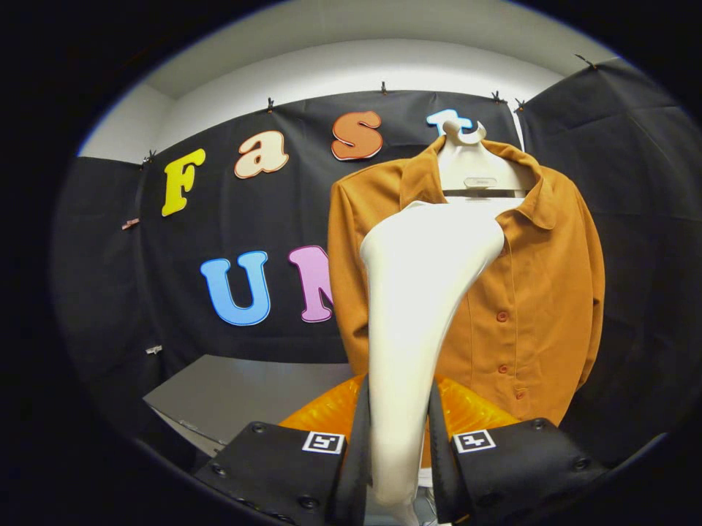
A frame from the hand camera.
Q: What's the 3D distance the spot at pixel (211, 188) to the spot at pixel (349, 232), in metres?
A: 0.872 m or so.
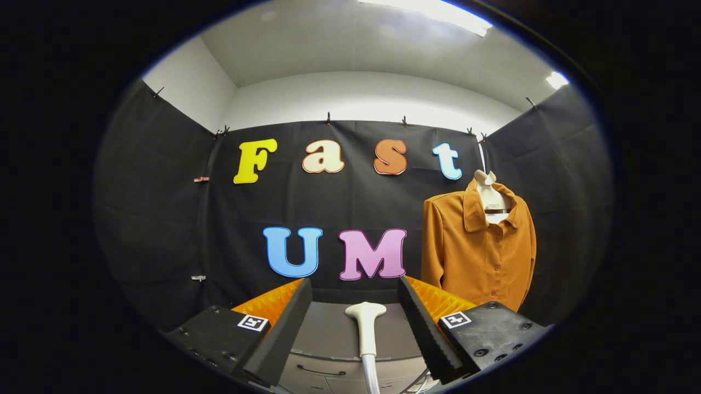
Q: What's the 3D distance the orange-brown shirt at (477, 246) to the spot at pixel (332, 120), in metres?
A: 1.092 m or so.
